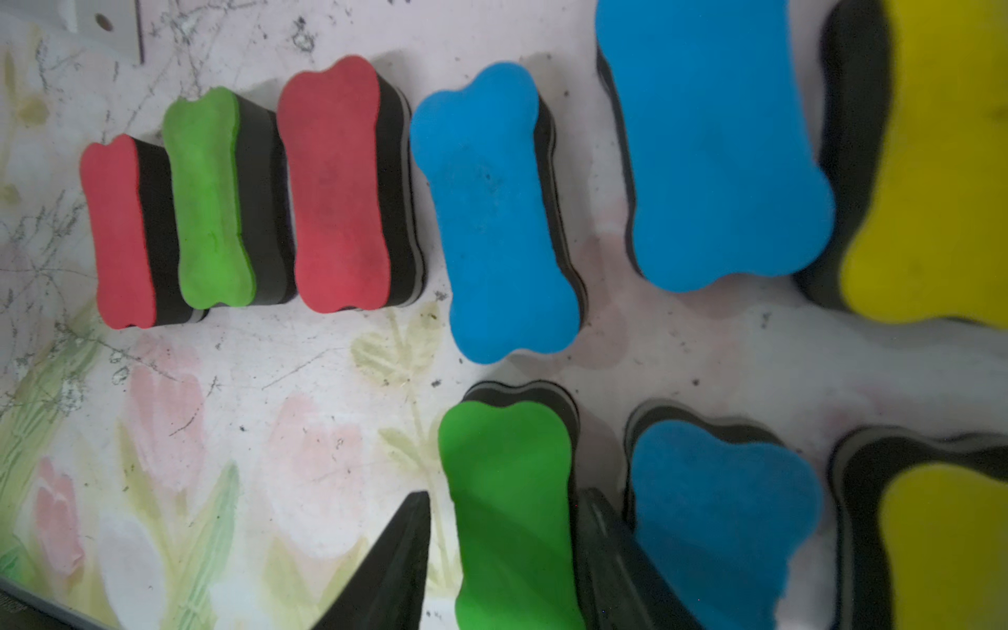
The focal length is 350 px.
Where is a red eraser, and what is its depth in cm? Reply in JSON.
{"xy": [341, 112], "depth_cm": 10.7}
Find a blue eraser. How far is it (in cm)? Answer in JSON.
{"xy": [481, 129], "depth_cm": 9.3}
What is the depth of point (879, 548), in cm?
7.5
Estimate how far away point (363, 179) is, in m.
0.11
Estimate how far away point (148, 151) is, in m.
0.14
